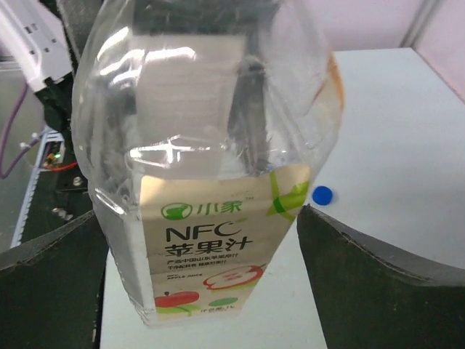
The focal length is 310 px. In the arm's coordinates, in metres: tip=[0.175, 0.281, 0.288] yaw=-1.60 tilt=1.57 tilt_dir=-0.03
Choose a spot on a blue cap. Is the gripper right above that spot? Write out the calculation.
Blue cap: pixel (322, 193)
Where the gripper would land: (202, 340)
Offset right in the picture ≈ 0.187 m
Offset up in the picture ≈ 0.207 m
Picture right, in the arm's axes = (cos(yaw), sin(yaw)) = (cos(-1.60), sin(-1.60)) = (-0.029, -1.000)
Picture up, in the arm's axes = (-sin(yaw), cos(yaw)) = (1.000, -0.029)
Move = offset right × picture right + offset up × picture up = 0.187 × (-0.029, -1.000) + 0.207 × (1.000, -0.029) = (0.202, -0.193) m
Goal = tip + move = (0.175, 0.281) + (0.202, -0.193) = (0.377, 0.088) m
Distance to move = √(0.202² + (-0.193)²) = 0.279 m
Lined up (within 0.02 m)? 0.279 ≥ 0.02, so no
